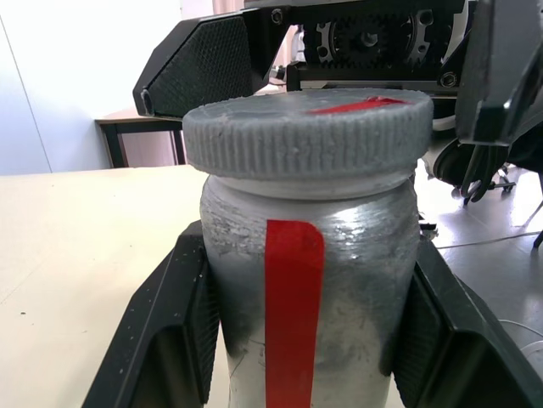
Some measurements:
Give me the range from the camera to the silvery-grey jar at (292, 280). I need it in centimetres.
6 cm
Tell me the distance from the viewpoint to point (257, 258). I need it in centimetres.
6 cm
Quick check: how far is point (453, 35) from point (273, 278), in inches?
4 in
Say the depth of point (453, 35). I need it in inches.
4 in
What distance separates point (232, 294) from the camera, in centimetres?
7 cm
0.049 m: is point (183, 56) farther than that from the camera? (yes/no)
yes
